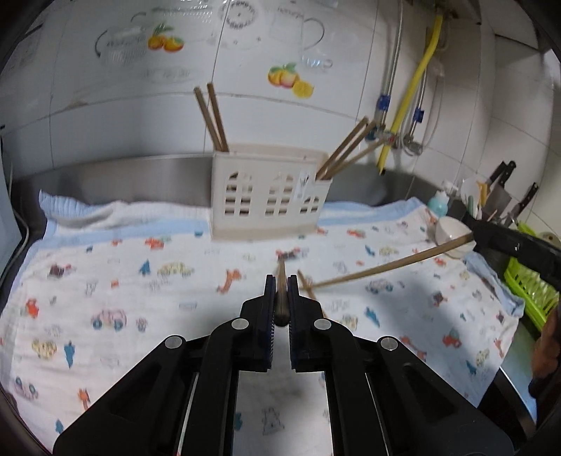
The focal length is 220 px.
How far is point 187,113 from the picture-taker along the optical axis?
30.7 cm

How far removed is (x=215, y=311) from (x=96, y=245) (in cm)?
23.4

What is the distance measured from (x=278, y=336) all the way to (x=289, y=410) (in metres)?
0.085

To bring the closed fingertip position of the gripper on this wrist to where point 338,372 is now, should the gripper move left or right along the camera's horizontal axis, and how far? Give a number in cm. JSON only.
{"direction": "right", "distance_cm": 1.8}

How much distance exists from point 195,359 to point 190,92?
37.5cm

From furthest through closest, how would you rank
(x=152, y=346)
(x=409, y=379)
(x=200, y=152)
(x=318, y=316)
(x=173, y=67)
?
1. (x=200, y=152)
2. (x=173, y=67)
3. (x=152, y=346)
4. (x=318, y=316)
5. (x=409, y=379)

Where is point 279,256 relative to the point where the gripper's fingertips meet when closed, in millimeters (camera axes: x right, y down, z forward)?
(-4, 10, 199)

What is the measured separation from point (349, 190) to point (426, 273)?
0.917 feet

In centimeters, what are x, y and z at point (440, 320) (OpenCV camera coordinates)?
(24.8, 14.7, 25.0)

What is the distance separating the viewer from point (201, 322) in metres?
0.207

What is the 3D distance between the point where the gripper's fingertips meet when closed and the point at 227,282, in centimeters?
15.6

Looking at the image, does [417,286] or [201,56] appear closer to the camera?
[201,56]

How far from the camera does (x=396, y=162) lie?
57.5cm

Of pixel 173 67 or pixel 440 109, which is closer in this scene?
pixel 173 67

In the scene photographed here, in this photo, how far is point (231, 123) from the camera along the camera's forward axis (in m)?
0.351

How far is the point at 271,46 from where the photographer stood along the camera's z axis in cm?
28.8

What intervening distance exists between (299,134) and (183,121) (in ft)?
0.760

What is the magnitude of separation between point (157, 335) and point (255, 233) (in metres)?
0.215

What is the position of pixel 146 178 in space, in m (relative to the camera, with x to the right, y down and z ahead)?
(-0.234, -0.083, 0.311)

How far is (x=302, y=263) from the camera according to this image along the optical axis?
32.2 cm

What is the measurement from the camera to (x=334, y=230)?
424mm

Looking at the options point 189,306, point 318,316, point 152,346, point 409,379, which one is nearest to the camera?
point 409,379

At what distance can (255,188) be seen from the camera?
0.300m

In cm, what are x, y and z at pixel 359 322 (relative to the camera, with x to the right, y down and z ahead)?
(9.8, 12.0, 24.2)

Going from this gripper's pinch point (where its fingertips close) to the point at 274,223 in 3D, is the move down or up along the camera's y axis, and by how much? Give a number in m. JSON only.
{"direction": "up", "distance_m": 0.041}

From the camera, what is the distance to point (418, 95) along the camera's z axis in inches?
16.78

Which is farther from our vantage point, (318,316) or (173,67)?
(173,67)
